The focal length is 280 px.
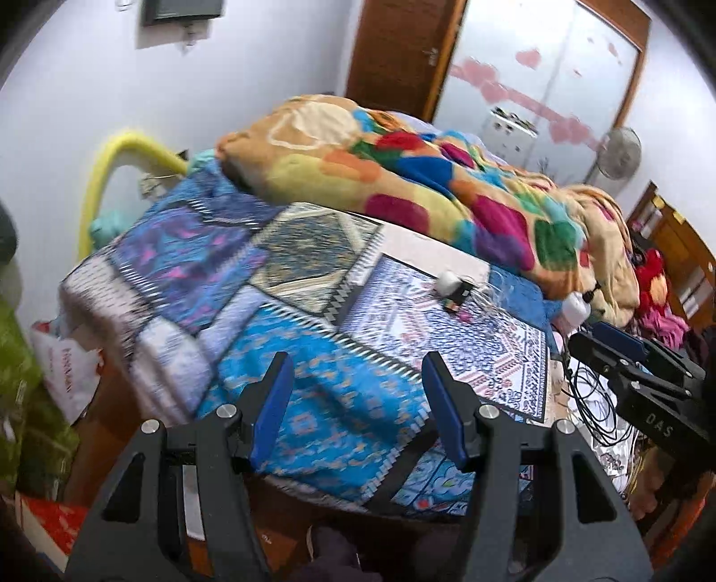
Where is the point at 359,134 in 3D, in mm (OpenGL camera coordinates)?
(2, 427, -672)

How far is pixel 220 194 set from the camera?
1.823ft

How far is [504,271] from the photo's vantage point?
0.495m

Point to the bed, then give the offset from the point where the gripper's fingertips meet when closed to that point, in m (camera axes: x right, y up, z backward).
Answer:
[313,349], offset (-0.054, -0.039, -0.197)

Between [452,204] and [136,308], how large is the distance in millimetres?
606

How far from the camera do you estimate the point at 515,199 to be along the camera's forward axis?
1.821ft

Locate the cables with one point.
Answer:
(591,403)

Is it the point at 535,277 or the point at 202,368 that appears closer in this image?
the point at 202,368

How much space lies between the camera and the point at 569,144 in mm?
1498

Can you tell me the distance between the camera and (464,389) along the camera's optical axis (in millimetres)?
84

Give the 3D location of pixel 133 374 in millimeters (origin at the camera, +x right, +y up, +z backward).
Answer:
(-299, -113, -260)

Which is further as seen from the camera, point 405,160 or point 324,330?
point 405,160

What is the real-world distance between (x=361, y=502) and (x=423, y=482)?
9.0cm

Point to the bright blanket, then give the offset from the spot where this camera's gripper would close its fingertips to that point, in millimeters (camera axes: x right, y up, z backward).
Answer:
(448, 179), offset (208, 288, -448)

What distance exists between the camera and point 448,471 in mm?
295

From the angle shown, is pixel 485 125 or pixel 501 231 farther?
pixel 485 125

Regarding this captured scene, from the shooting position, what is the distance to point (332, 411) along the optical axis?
12.16 inches

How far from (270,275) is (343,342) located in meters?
0.152

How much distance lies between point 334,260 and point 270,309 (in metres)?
0.131

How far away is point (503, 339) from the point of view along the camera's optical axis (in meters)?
0.385
